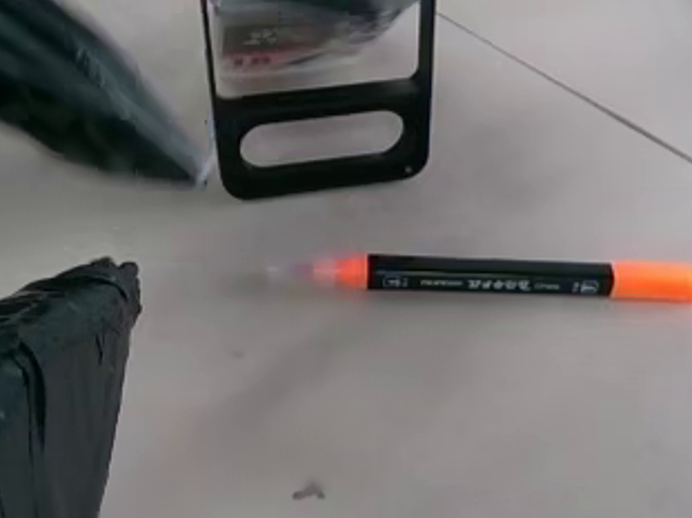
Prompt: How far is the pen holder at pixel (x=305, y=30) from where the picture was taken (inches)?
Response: Depth: 10.5 in.

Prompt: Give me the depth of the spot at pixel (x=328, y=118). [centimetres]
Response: 31.5 cm from the camera.

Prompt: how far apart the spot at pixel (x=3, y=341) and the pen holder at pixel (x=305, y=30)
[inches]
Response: It's about 8.3 in.

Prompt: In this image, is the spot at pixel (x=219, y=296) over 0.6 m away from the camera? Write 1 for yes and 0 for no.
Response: 0

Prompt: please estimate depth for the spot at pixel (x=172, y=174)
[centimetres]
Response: Maybe 17.9 cm.

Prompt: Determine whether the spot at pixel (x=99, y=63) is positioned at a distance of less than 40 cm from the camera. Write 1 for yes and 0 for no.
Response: 1

